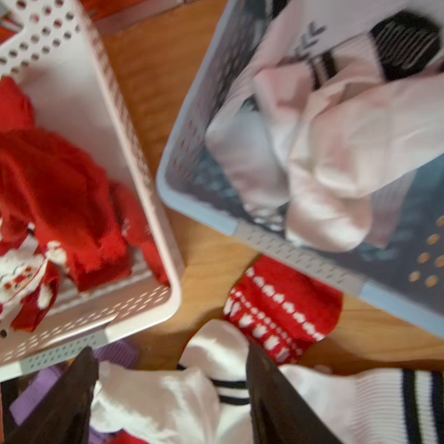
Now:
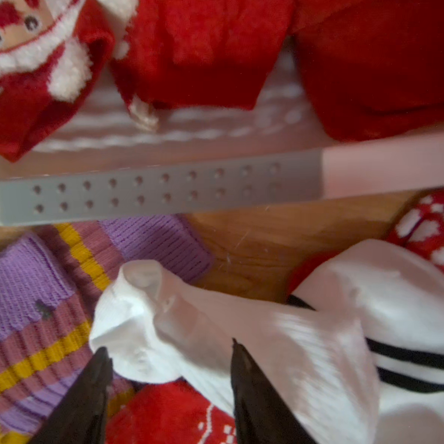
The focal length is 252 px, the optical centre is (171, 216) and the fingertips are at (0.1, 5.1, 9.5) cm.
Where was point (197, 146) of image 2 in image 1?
[113, 294]
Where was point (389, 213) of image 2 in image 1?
[221, 300]
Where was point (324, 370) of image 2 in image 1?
[181, 403]
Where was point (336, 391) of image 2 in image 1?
[186, 413]
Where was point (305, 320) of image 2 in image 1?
[174, 377]
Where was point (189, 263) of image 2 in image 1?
[127, 357]
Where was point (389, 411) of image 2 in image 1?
[227, 419]
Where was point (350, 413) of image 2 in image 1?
[194, 424]
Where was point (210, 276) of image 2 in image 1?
[142, 360]
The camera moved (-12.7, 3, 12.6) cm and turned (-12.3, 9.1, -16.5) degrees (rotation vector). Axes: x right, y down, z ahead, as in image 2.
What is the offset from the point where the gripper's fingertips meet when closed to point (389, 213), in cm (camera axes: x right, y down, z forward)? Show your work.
Same point in image 1: (221, 300)
Lens distortion: small
Without the rotation = (221, 300) rotated by (12.3, -9.1, 16.5) degrees = (163, 247)
Disparity in x = 163 - 389 = -226 px
Pixels from centre = 163 - 171 = -8 px
Depth = (focal length * move right - pixels from centre * move ahead) / disparity = (252 * (-12.7) - (-8) * 12.6) / (-226) = (-3200.4 - (-100.8)) / (-226) = -3099.6 / (-226) = 13.7 cm
Right of the camera = (x - centre x) * depth / focal length = (389 - 171) * 13.7 / 252 = 11.9 cm
Down from the camera = (y - centre y) * depth / focal length = (213 - 216) * 13.7 / 252 = -0.2 cm
Offset = (right, down, depth) - fingertips = (11.9, -0.2, 13.7) - (0.1, 5.1, 9.5) = (11.8, -5.3, 4.2) cm
Between the fingers? no
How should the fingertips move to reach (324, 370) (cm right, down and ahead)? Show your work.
Same point in image 1: (181, 403)
Lens distortion: small
Without the rotation = (181, 403) rotated by (12.3, -9.1, 16.5) degrees = (101, 323)
Disparity in x = 101 - 324 = -223 px
Pixels from centre = 101 - 171 = -70 px
Depth = (focal length * move right - pixels from centre * move ahead) / disparity = (252 * (-12.7) - (-70) * 12.6) / (-223) = (-3200.4 - (-882)) / (-223) = -2318.4 / (-223) = 10.4 cm
Right of the camera: about 6.3 cm
Down from the camera: about 5.9 cm
Offset = (right, down, depth) - fingertips = (6.3, 5.9, 10.4) - (0.1, 5.1, 9.5) = (6.2, 0.8, 0.9) cm
Between the fingers? no
